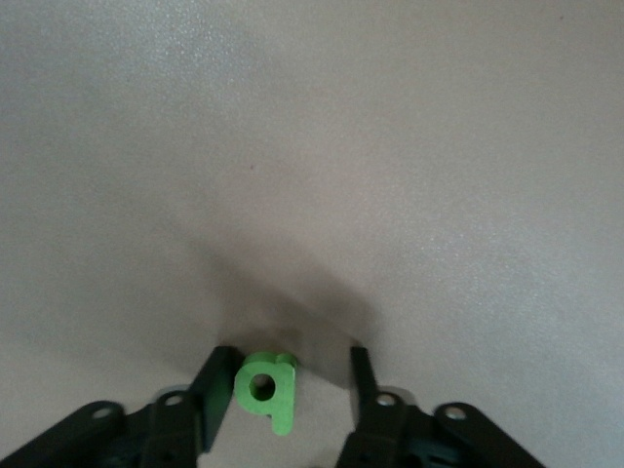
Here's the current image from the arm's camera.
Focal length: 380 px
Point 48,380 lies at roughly 15 centimeters from the camera.
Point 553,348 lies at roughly 16 centimeters from the camera.
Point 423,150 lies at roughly 14 centimeters from the camera.
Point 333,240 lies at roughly 15 centimeters from the camera.
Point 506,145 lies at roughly 14 centimeters from the camera.
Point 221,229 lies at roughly 14 centimeters from the camera.
